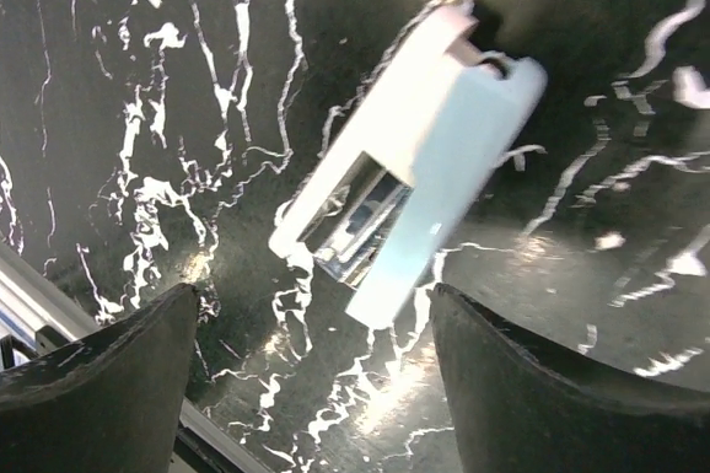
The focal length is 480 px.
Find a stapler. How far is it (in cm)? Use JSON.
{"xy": [417, 151], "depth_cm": 13.7}
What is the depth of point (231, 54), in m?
0.187
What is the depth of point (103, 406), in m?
0.083
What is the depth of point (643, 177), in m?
0.137
